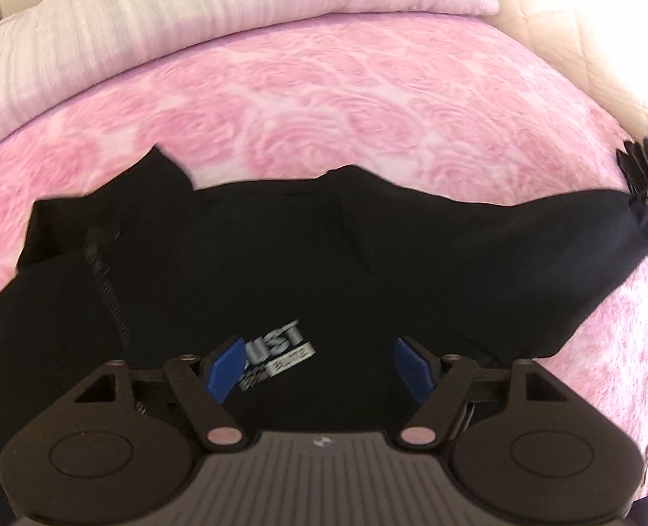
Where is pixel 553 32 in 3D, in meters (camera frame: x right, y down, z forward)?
(0.640, -0.641, 0.571)

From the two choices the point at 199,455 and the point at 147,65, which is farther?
the point at 147,65

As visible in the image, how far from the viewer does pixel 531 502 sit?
0.037 meters

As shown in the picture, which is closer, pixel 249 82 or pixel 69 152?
pixel 69 152

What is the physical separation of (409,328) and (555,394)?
7.06 inches

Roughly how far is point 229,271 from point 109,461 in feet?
0.728

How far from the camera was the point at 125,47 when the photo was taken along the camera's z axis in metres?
0.332

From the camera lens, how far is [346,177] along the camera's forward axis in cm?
29.4

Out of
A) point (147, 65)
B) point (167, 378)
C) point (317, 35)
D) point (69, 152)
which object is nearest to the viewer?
point (167, 378)

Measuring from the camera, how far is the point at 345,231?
284mm

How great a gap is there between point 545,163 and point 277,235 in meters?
0.412

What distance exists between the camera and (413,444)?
0.190ft

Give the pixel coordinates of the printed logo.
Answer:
(280, 347)

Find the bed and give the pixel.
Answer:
(329, 104)

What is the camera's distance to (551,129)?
458mm

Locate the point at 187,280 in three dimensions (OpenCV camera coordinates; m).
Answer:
(-0.110, 0.014, 0.250)

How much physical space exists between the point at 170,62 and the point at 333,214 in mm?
390

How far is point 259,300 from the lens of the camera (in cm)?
25.2

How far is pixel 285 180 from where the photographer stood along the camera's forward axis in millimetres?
308
